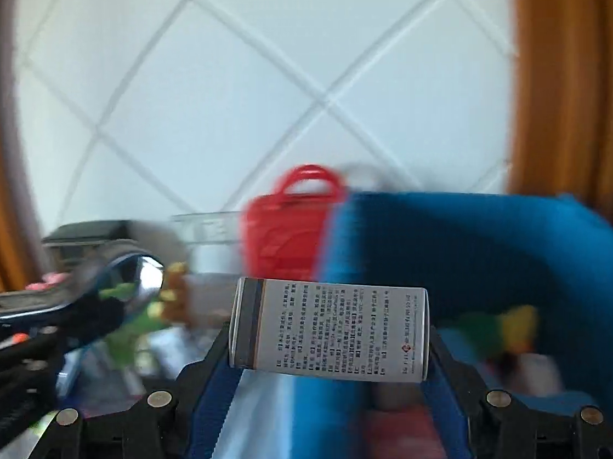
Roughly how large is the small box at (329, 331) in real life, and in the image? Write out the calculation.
True size ≈ 5.8 cm
Endpoints: (229, 325), (429, 337)
Size in the image = √((429 - 229)² + (337 - 325)²) = 200 px
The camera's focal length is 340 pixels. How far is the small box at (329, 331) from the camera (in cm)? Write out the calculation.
Depth = focal length × true size / size in the image = 340 × 5.8 / 200 = 9.9 cm
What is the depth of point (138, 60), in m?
0.62
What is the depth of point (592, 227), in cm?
38.8
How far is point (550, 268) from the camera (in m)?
0.50
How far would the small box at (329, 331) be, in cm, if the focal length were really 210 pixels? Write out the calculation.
Depth = focal length × true size / size in the image = 210 × 5.8 / 200 = 6.1 cm
